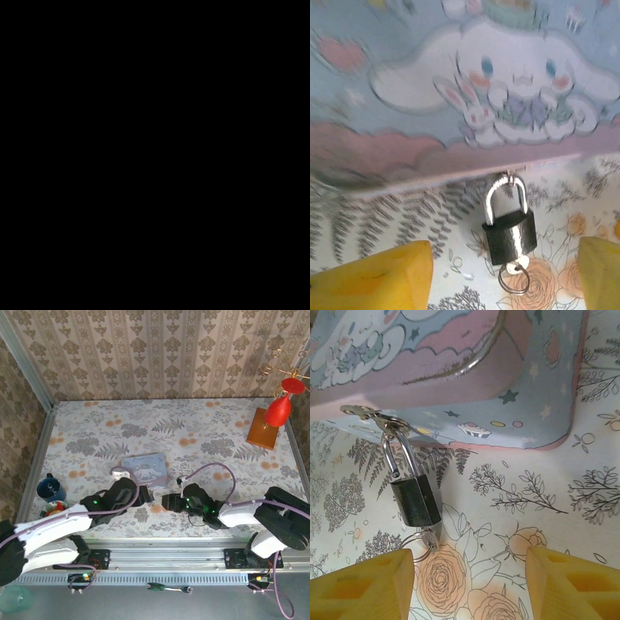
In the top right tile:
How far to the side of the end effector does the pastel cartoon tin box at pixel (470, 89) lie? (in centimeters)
1.5 centimeters left
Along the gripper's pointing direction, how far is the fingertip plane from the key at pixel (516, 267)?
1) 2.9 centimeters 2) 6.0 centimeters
2)
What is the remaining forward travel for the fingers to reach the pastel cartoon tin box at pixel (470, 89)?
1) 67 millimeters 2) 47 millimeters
2)
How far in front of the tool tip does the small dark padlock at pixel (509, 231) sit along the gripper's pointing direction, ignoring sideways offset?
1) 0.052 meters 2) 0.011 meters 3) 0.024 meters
1)
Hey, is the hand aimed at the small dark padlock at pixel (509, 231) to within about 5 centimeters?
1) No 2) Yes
2)
